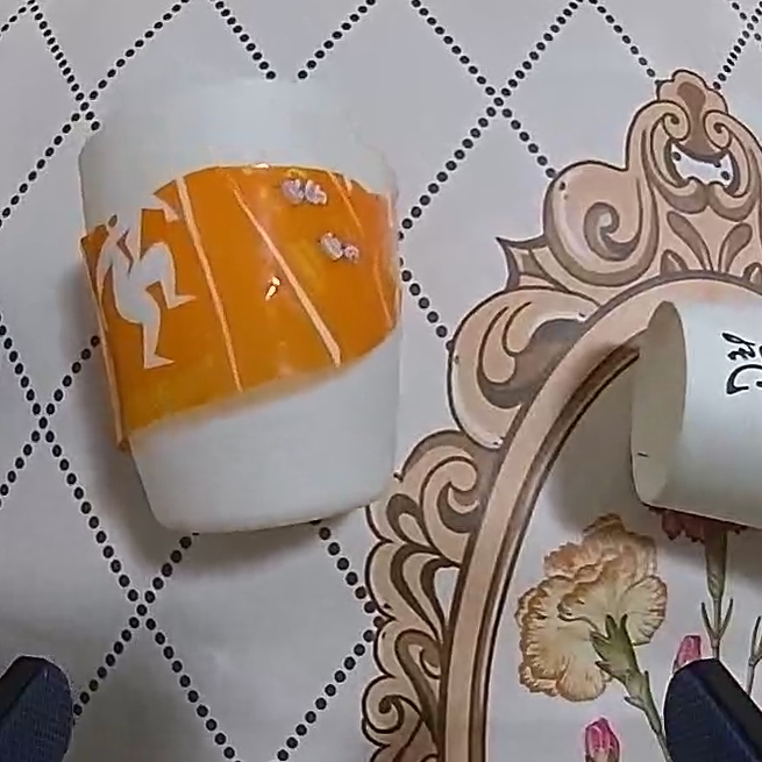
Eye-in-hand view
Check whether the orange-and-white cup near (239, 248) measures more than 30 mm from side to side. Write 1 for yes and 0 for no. 1
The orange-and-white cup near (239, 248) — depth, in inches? 5.2
